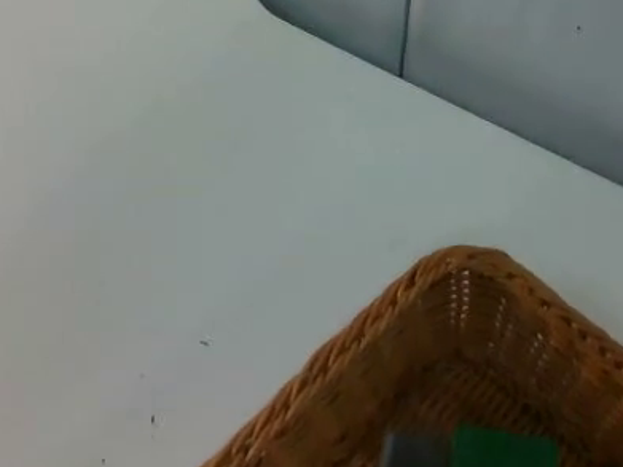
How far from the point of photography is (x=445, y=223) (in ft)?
1.89

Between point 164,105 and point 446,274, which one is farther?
point 164,105

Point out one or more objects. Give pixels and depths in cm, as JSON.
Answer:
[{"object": "basket", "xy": [612, 380], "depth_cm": 46.5}]

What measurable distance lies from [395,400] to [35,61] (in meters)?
0.33

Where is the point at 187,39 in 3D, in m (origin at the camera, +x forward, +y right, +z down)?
(0.651, -0.082, -0.130)

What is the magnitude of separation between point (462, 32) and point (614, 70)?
10.0 cm

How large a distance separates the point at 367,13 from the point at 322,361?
280 mm

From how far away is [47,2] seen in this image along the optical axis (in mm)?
669

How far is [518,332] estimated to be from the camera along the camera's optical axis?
496mm

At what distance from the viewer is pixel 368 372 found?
0.49 meters

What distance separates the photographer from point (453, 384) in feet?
1.68

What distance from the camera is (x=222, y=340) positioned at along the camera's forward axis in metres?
0.54

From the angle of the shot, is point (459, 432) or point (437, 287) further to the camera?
point (437, 287)

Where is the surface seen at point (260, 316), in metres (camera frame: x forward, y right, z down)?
(0.550, -0.029, 0.047)

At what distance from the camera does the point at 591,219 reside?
576 mm

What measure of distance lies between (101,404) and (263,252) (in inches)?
4.88

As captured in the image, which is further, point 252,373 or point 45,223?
point 45,223

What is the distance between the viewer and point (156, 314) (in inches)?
21.76
